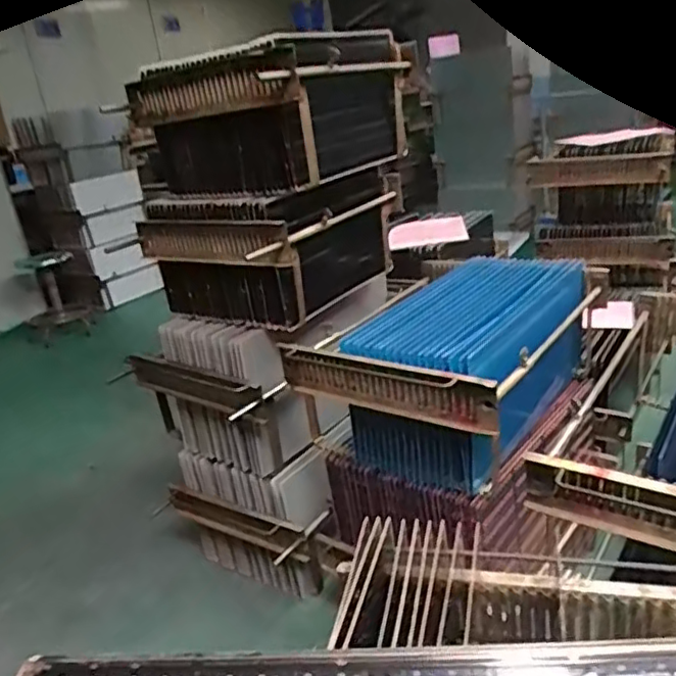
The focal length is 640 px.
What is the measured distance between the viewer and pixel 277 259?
1160 mm

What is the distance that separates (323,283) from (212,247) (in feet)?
0.77

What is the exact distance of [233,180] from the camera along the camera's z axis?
4.124 ft

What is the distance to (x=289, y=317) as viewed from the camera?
1221 mm

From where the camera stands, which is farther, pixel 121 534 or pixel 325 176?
pixel 121 534

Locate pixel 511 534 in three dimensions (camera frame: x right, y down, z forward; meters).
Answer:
(0.297, 0.337, 1.102)

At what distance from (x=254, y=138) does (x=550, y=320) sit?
64.3 cm

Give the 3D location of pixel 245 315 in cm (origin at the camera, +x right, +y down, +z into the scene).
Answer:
(-18.6, -4.6, 129.6)

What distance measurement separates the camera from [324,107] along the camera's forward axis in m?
1.14

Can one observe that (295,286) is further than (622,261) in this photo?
No

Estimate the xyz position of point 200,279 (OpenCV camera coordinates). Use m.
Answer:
(-0.281, -0.120, 1.316)

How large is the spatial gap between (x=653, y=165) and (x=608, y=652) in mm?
2036

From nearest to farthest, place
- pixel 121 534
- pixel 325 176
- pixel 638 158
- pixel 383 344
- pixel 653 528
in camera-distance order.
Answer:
1. pixel 653 528
2. pixel 383 344
3. pixel 325 176
4. pixel 121 534
5. pixel 638 158

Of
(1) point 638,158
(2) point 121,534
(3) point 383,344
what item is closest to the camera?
(3) point 383,344

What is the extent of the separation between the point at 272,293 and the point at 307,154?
0.27 m

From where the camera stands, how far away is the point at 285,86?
3.445ft

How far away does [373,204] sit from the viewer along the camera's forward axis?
1343 millimetres

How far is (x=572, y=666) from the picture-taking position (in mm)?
268

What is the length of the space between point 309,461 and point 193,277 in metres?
0.46

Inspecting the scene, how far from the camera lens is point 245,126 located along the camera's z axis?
45.53 inches

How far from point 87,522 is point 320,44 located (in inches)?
51.28

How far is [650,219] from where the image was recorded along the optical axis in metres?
2.12

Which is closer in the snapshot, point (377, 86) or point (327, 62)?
point (327, 62)
